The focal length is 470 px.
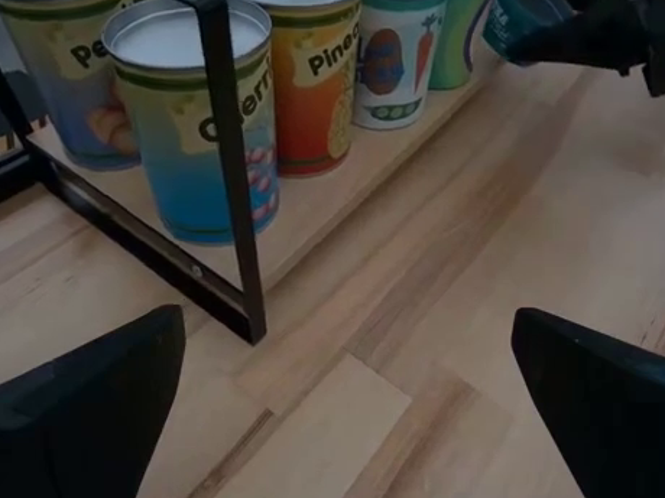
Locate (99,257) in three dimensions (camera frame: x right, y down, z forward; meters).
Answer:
(-0.147, 0.005, 0.288)

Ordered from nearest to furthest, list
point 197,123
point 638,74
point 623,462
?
point 623,462 < point 197,123 < point 638,74

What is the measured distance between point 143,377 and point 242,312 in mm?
154

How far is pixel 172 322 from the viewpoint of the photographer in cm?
9.8

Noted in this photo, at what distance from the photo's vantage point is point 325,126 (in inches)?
9.89

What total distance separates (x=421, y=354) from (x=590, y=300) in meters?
0.114

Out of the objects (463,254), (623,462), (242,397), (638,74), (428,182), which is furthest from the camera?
(638,74)

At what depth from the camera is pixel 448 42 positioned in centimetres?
30.9

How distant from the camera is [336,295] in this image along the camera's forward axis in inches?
10.97

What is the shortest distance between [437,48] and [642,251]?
0.191m

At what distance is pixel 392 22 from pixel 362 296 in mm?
154

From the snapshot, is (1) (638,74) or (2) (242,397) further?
(1) (638,74)

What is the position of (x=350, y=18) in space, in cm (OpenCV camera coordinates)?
(0.8, -10.7, 21.7)

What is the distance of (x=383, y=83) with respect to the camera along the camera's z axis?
282 millimetres

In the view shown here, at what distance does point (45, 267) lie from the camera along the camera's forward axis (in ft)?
0.922

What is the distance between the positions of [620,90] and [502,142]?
15.8 cm

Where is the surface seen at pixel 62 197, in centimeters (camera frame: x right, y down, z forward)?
(-18.9, -3.7, 31.9)

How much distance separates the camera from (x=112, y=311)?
0.866 feet

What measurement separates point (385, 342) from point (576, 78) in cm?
35.2

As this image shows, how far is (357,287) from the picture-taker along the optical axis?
0.930ft

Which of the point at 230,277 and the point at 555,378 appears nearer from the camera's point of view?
the point at 555,378

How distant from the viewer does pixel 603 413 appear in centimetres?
8.0

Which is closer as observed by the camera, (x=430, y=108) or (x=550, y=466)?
(x=550, y=466)
